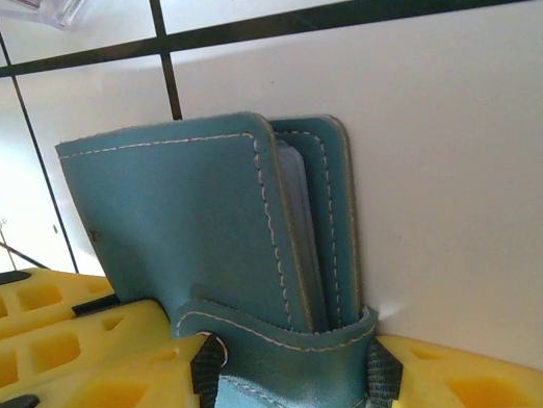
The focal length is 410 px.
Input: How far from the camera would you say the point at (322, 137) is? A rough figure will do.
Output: 78mm
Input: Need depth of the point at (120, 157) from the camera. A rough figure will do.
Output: 99mm
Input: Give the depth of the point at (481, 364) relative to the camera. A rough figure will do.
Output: 71mm
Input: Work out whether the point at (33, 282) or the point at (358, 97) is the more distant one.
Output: the point at (33, 282)
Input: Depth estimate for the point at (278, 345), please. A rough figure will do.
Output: 83mm
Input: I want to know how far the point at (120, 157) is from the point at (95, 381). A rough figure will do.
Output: 50mm
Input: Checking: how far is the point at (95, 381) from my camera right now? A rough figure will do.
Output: 72mm
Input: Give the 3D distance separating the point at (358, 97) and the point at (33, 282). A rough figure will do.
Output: 108mm
